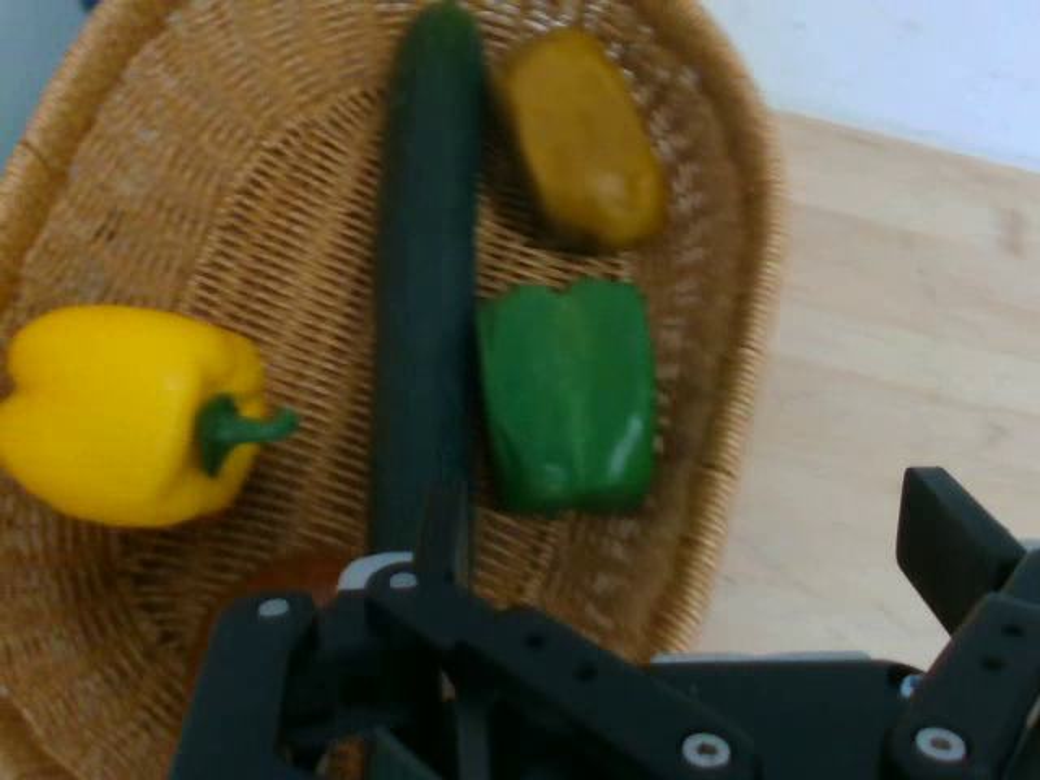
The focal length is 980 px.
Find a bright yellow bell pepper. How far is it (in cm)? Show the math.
Location: (122, 413)
Edges: (135, 527), (162, 311)
Span in pixels = √((162 − 135)² + (527 − 311)²) = 218 px
Physical span ≈ 7.3 cm
Depth = focal length × physical span ÷ span in pixels = 980 × 7.3 ÷ 218 = 32.8 cm
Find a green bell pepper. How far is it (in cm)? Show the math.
Location: (569, 400)
Edges: (562, 289), (576, 510)
Span in pixels = √((576 − 562)² + (510 − 289)²) = 221 px
Physical span ≈ 7.8 cm
Depth = focal length × physical span ÷ span in pixels = 980 × 7.8 ÷ 221 = 34.6 cm
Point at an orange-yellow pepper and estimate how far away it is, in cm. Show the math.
Location: (582, 140)
Edges: (538, 38), (627, 247)
Span in pixels = √((627 − 538)² + (247 − 38)²) = 227 px
Physical span ≈ 9.1 cm
Depth = focal length × physical span ÷ span in pixels = 980 × 9.1 ÷ 227 = 39.3 cm
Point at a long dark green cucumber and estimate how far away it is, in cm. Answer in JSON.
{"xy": [426, 278], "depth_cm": 36.5}
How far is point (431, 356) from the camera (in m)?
0.353
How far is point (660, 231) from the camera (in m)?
0.405
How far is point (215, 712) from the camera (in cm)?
10.8
